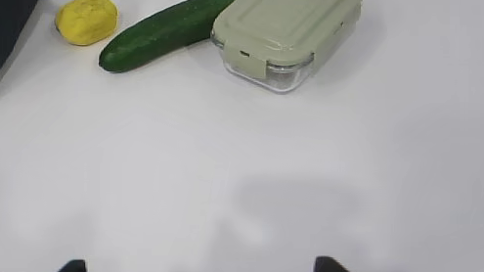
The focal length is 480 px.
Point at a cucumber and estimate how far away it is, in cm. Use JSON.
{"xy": [183, 24], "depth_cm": 49.3}
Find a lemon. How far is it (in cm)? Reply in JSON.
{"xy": [87, 20], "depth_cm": 51.4}
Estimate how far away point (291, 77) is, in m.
0.442
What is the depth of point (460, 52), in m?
0.479
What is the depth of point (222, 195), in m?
0.408
